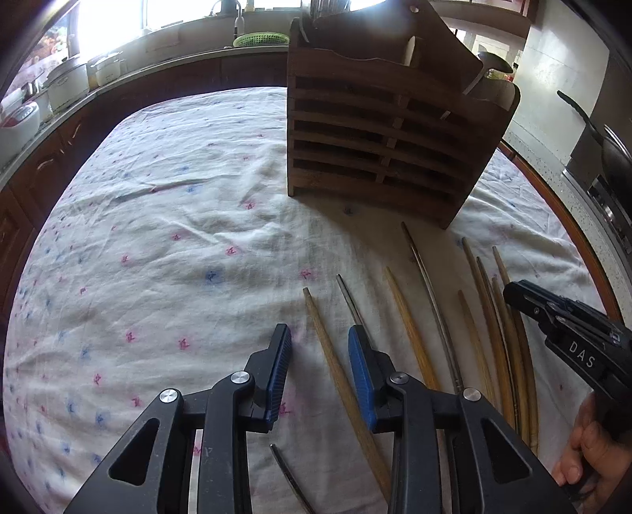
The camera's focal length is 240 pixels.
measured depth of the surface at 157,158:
21.0cm
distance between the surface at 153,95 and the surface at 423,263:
134.1cm
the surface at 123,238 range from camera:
14.6cm
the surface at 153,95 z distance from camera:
72.8cm
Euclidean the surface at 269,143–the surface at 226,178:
7.2cm
